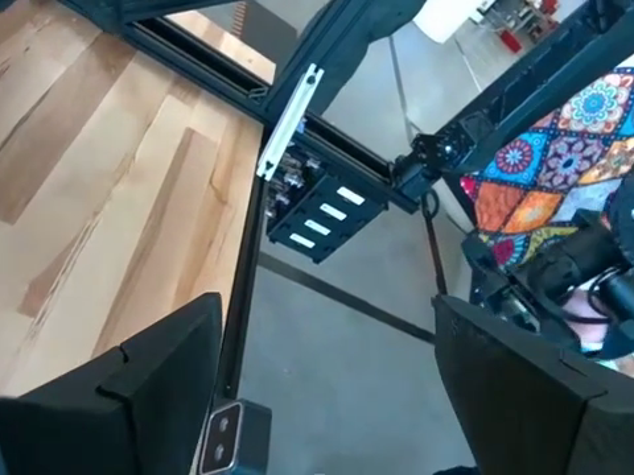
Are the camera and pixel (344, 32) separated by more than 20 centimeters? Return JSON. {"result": true}
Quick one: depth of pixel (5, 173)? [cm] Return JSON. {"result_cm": 32.7}
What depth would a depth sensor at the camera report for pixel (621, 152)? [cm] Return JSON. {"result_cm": 218.9}
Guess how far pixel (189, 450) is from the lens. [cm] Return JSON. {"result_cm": 8.3}
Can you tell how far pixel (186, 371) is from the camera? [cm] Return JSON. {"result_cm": 7.8}
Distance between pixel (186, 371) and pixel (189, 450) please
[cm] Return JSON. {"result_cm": 1.8}
